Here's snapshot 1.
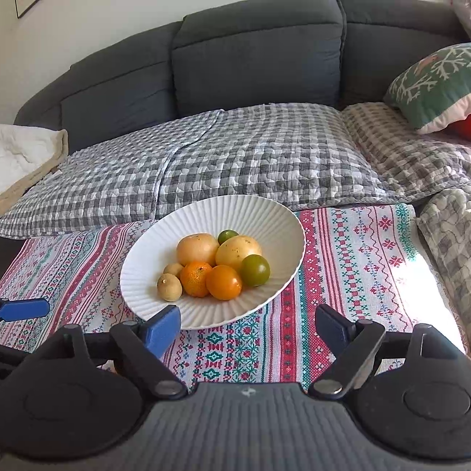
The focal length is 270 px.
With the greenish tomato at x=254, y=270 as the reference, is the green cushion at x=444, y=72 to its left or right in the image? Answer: Right.
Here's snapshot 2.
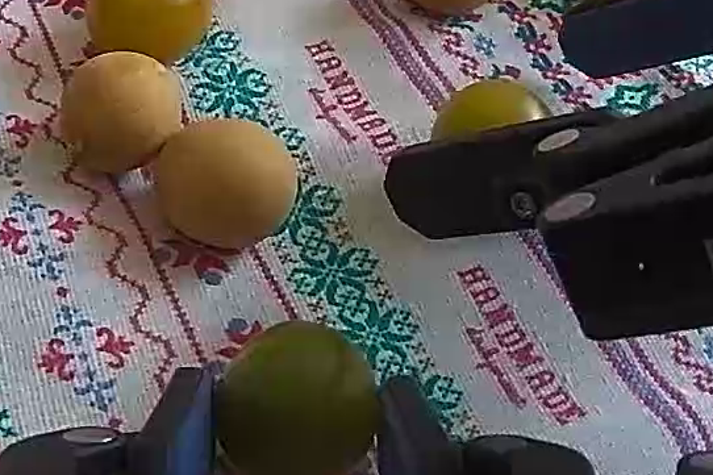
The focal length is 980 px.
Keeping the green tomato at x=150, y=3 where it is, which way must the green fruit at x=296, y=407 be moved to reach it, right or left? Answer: Left.
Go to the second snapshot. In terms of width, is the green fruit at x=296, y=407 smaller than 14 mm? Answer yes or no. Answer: No.
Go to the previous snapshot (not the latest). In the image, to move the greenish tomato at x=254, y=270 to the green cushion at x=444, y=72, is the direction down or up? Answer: Up.
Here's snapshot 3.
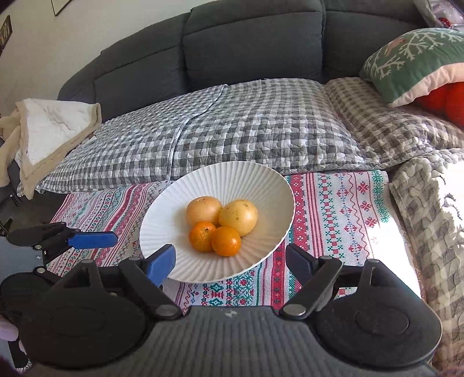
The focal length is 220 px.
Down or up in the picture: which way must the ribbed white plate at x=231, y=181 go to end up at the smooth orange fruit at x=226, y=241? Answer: Down.
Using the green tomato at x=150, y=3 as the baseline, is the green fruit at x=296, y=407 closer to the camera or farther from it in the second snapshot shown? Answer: Closer.
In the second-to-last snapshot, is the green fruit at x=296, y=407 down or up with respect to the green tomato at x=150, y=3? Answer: Down.
